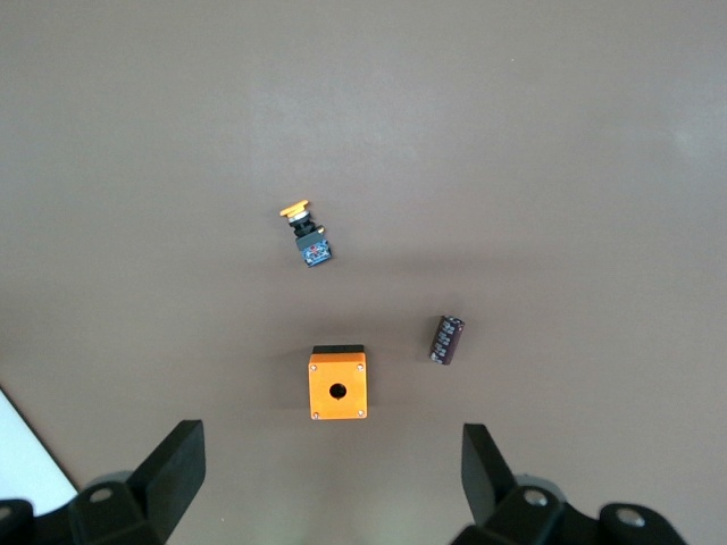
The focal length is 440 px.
When point 236,137 and point 595,479 are compared by distance to the camera, the closer is point 236,137.
A straight line from point 214,309 to point 700,472 would be 766 millimeters long.
From point 180,194 to point 598,429 it is 678 millimeters.
